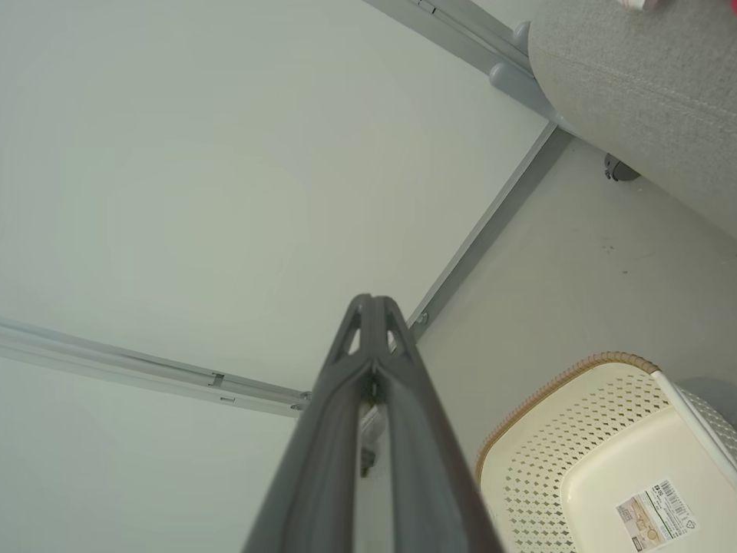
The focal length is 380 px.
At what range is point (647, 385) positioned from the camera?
421 millimetres

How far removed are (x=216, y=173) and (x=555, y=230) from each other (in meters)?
0.668

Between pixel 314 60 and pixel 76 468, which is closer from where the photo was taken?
pixel 314 60

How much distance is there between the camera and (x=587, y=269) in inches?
25.07

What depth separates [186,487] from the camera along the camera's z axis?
31.18 inches

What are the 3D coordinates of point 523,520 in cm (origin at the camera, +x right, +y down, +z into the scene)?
(20.4, 32.1, 49.4)

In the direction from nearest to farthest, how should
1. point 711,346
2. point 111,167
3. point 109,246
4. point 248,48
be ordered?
point 711,346
point 248,48
point 111,167
point 109,246

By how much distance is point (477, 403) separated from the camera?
0.779 meters

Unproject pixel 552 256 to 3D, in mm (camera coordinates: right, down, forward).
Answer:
(346, -38, 715)

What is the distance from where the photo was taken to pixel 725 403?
0.412m

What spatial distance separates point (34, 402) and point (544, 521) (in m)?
1.014

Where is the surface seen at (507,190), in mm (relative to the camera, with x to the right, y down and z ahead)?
(297, -182, 807)

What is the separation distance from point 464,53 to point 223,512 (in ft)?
3.345

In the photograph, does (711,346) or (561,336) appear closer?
(711,346)

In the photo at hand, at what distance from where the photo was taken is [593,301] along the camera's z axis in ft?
1.994

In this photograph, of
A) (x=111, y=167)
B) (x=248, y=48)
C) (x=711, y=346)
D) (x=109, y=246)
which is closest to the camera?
(x=711, y=346)

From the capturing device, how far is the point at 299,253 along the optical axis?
85.8cm

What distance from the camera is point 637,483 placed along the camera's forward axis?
0.461 metres

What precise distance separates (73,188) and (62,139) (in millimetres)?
99

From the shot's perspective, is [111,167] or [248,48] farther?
[111,167]

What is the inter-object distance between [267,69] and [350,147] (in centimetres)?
19.6

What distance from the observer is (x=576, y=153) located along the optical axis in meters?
0.737

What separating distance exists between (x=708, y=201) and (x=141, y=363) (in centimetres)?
115.1
